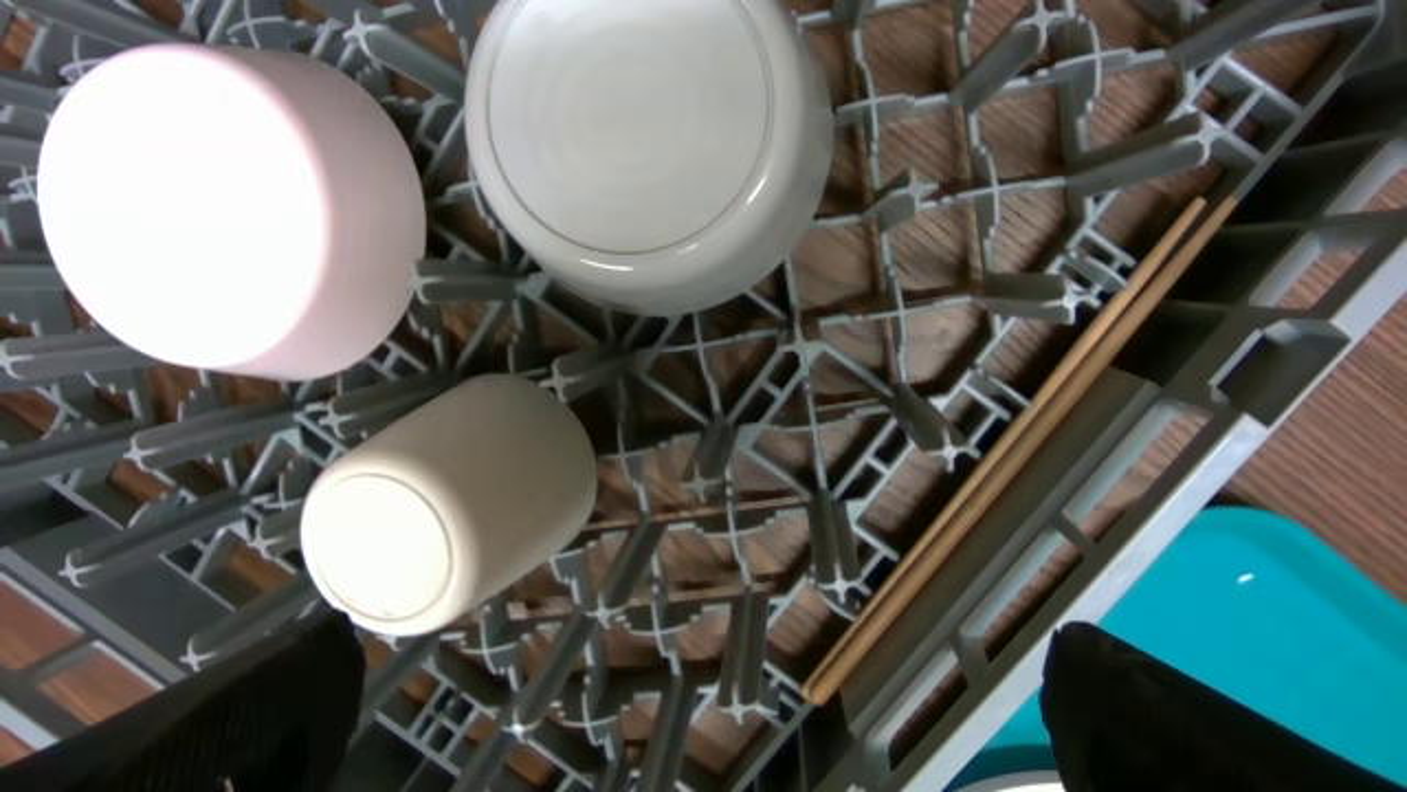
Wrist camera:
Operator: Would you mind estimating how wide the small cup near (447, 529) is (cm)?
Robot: 6.1 cm.
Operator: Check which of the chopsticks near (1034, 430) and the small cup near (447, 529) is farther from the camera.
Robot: The chopsticks.
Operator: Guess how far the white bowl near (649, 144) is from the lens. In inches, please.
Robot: 7.9 in.
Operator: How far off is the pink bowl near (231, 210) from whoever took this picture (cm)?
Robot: 21.7 cm.
